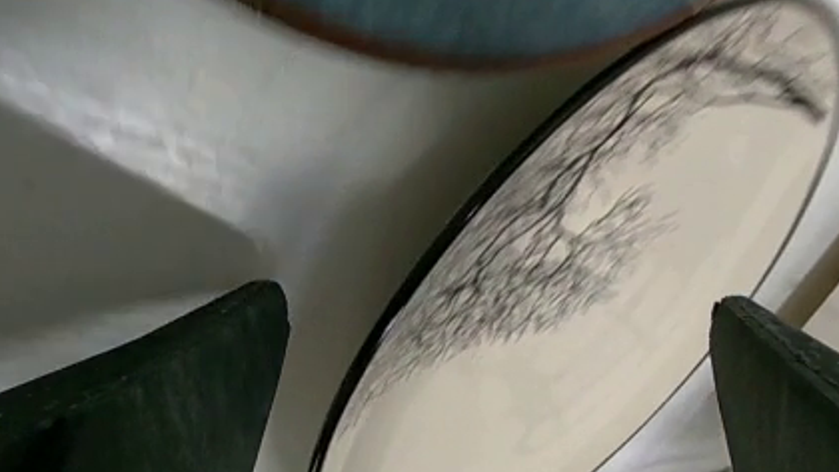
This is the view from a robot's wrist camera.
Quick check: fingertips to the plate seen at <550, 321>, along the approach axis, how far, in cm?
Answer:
About 4.8 centimetres
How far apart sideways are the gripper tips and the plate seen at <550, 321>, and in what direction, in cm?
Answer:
Right 1.3 centimetres
